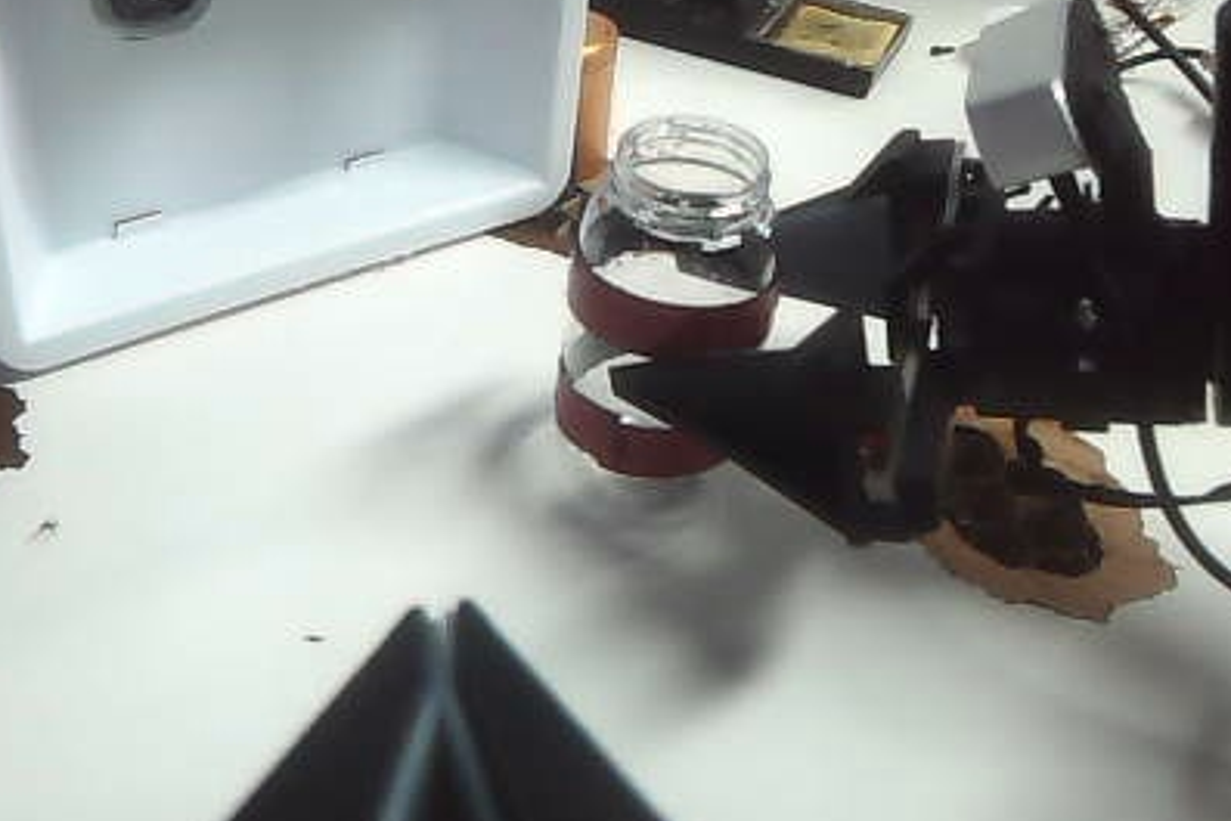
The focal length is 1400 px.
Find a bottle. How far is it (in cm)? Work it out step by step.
Position in the image: (674, 243)
Edges: (650, 474), (692, 114)
Size in pixels = √((692 - 650)² + (474 - 114)²) = 362 px
True size ≈ 11.3 cm
Depth = focal length × true size / size in pixels = 1400 × 11.3 / 362 = 43.7 cm
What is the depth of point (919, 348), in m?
0.38
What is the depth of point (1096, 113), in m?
0.35
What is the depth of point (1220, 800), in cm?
39.2
